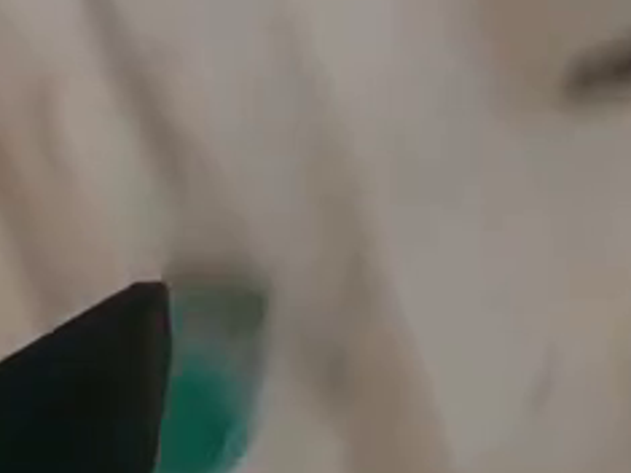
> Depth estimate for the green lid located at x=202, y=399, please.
The camera is 232 millimetres from the green lid located at x=202, y=399.
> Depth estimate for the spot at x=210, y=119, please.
The camera is 329 millimetres from the spot at x=210, y=119.
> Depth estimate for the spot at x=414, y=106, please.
The camera is 327 millimetres from the spot at x=414, y=106.
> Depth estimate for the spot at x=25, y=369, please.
The camera is 81 millimetres from the spot at x=25, y=369.
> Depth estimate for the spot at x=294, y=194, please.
The camera is 332 millimetres from the spot at x=294, y=194.
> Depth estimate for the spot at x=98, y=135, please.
The camera is 330 millimetres from the spot at x=98, y=135.
